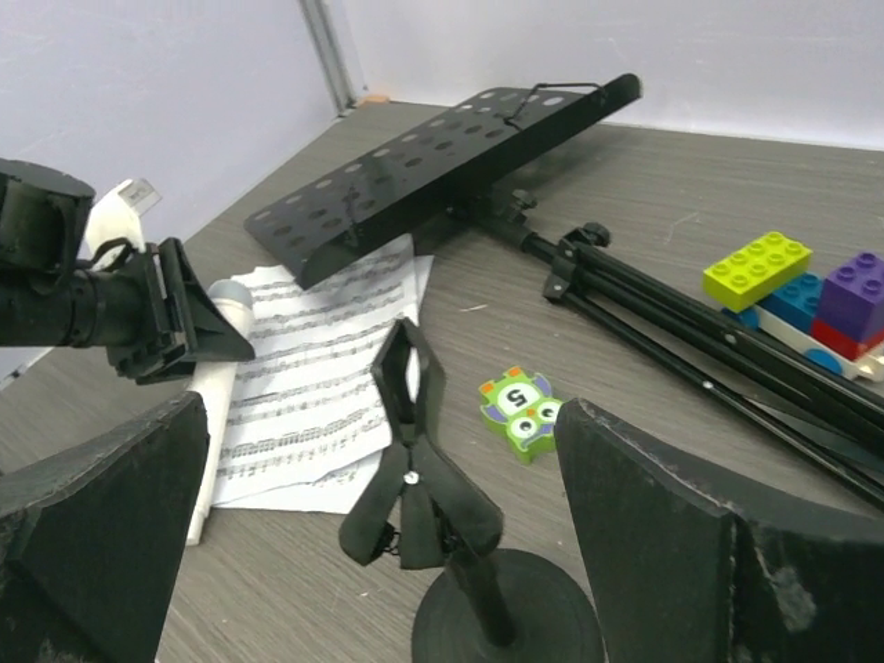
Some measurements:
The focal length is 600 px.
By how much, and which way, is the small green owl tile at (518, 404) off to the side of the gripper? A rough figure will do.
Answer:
Right 10 centimetres
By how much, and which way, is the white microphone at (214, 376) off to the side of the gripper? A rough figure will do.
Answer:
Left 15 centimetres
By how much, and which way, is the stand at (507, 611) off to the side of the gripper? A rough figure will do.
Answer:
Right 6 centimetres
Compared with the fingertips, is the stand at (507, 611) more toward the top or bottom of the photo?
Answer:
Bottom
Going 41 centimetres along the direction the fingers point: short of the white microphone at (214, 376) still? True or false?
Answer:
False
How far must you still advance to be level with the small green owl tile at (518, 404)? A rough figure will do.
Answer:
16 centimetres
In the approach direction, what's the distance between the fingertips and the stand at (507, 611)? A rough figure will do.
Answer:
1 centimetre
